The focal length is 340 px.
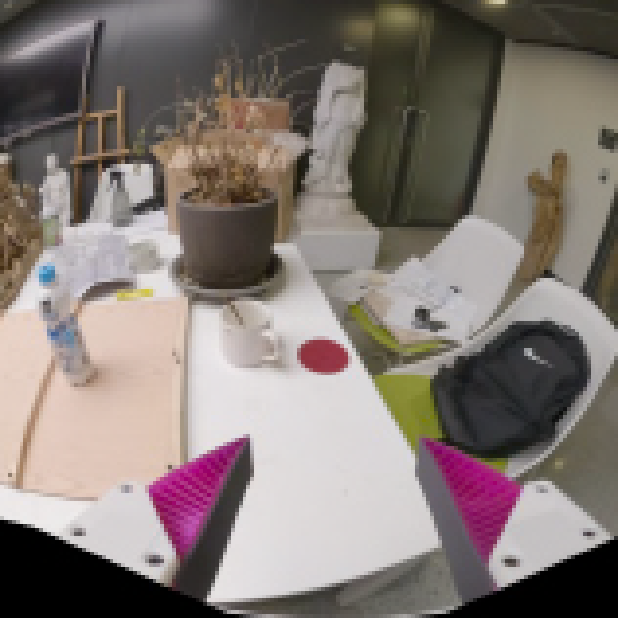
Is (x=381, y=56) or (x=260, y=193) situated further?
(x=381, y=56)

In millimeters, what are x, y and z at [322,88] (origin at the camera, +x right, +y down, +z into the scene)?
(63, -1564, 2052)

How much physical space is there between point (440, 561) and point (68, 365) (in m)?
1.343

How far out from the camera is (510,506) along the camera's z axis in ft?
0.266

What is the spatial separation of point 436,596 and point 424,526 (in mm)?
967

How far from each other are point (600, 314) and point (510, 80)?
12.098ft

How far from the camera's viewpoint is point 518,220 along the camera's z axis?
3.235 metres

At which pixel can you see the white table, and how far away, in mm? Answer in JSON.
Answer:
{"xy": [291, 467], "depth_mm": 413}

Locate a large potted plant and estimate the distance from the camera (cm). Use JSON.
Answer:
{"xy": [228, 224], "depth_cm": 64.0}

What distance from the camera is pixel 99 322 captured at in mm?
616

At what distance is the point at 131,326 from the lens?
617mm

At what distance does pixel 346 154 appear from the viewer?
7.580ft

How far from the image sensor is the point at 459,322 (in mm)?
1212

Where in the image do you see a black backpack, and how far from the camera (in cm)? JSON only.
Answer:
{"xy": [510, 389], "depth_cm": 74.9}

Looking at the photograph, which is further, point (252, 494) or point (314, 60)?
point (314, 60)

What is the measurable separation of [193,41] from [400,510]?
291.5 cm

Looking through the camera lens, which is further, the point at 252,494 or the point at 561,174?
the point at 561,174

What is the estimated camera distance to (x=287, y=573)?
28.9cm

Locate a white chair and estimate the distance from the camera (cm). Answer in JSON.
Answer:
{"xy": [592, 326], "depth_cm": 71.1}

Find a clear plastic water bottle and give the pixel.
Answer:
(64, 322)

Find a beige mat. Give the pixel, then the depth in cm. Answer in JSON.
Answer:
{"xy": [76, 408], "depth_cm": 43.1}

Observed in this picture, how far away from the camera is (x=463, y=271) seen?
1343 mm

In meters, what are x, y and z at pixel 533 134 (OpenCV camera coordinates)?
(2.374, -1.918, 2.723)
